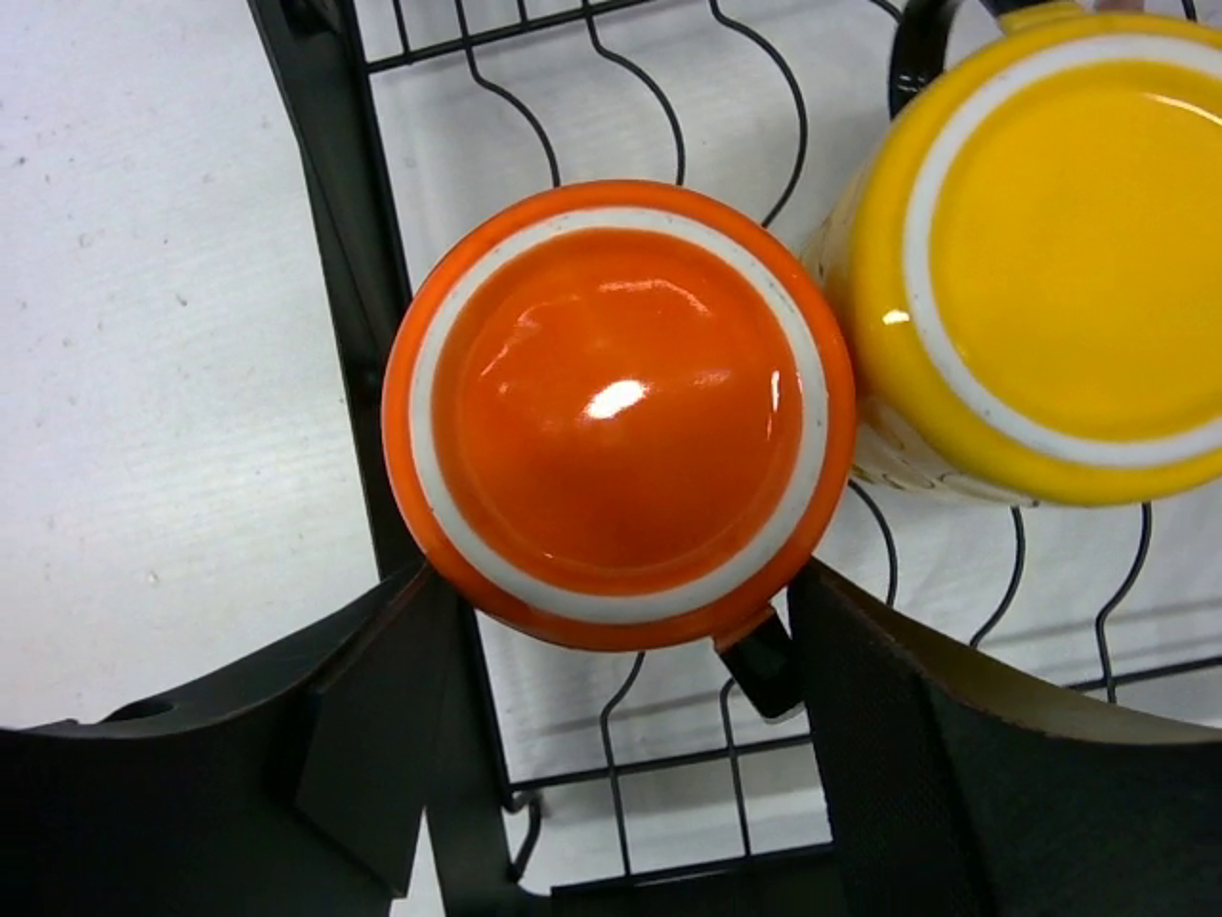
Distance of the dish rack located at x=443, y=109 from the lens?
It's roughly 24.0 cm from the lens.
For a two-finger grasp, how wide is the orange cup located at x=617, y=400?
Best guess: 7.6 cm.
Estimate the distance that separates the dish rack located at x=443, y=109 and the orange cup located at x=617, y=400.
Straight line: 16.7 cm.
